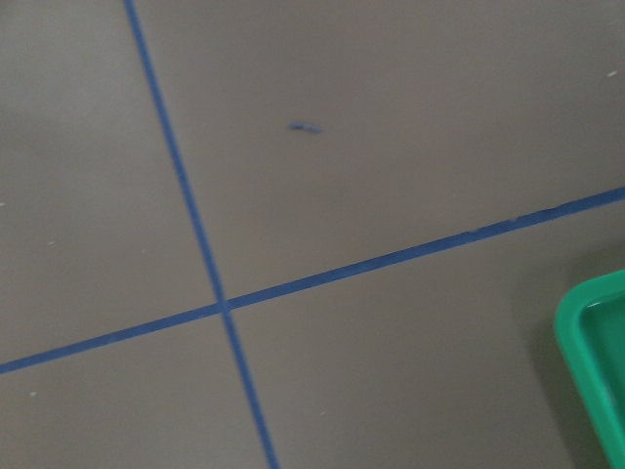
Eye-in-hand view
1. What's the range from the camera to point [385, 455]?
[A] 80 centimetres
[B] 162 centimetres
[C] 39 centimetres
C
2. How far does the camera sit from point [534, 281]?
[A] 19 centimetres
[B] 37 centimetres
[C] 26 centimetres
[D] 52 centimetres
B
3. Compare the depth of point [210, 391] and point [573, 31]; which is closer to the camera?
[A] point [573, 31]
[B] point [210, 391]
A
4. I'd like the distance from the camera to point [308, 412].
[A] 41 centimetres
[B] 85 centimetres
A
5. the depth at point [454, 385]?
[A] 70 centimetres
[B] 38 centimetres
B
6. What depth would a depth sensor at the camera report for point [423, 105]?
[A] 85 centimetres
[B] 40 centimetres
B
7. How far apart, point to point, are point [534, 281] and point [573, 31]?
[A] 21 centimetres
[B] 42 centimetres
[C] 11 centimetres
A
